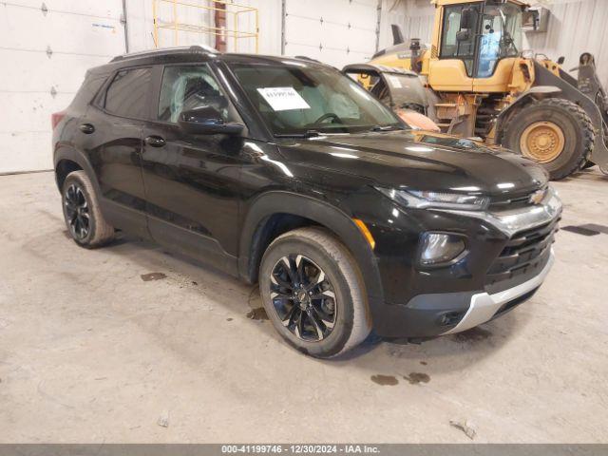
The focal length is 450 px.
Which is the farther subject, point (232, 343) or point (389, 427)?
point (232, 343)

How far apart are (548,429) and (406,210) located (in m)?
1.08

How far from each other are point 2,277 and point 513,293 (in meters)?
3.33

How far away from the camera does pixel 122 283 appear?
10.4 feet

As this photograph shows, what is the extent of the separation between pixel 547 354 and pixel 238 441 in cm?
169

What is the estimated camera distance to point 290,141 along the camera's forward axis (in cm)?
237

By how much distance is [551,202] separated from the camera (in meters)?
2.29

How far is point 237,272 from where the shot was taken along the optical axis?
258 centimetres

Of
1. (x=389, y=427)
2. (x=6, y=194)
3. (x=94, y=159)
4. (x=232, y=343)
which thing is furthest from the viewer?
(x=6, y=194)

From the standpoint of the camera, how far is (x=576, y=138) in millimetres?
6555

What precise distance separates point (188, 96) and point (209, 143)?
44 centimetres

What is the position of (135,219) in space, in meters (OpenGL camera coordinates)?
(-1.19, 0.06, -3.17)

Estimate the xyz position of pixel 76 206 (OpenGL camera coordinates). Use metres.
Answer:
(-1.90, 0.18, -3.77)

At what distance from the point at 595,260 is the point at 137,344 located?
365 centimetres

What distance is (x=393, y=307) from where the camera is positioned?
197cm

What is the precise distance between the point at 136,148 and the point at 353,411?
7.05 feet

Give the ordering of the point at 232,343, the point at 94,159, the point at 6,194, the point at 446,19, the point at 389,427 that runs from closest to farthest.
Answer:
the point at 389,427, the point at 232,343, the point at 94,159, the point at 6,194, the point at 446,19

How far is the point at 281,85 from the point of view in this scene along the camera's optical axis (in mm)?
2736

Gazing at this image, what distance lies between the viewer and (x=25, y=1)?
7113mm

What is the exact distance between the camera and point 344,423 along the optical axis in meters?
1.88

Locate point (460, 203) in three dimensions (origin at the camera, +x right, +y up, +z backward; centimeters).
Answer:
(66, 10, -190)

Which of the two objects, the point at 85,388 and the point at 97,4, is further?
the point at 97,4

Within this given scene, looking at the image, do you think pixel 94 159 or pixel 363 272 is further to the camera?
pixel 94 159
